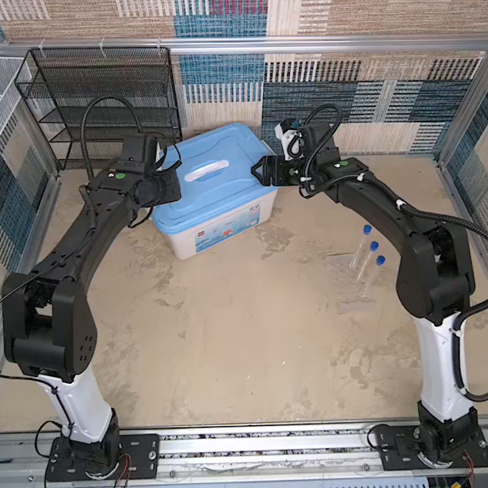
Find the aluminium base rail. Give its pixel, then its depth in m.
(322, 470), 0.730 m
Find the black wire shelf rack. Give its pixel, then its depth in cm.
(90, 100), 72.6 cm
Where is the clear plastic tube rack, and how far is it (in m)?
(354, 284), 0.927 m
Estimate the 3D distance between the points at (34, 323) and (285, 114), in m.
0.878
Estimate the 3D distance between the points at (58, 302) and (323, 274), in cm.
66.1
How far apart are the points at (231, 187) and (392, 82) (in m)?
0.542
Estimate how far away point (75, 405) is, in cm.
55.6
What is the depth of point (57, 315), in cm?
47.1
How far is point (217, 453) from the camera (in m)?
0.757
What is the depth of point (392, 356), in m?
0.860
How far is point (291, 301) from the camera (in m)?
0.951
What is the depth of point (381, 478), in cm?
73.5
